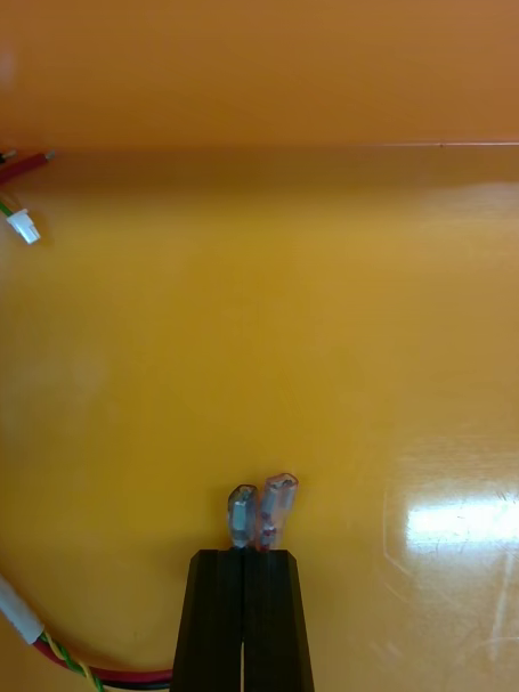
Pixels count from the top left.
How far into the scene is pixel column 469, row 315, counting from the camera?
about 9.3 centimeters

Now determine: pixel column 56, row 371 or pixel column 488, row 621, which is farther from the camera?
pixel column 488, row 621

From the camera, how far is pixel column 335, row 242?
about 8.8 centimeters

How far back from the lens is pixel column 494, row 197?
about 8.7 centimeters

please estimate depth for pixel column 426, row 417
about 9.9 centimeters

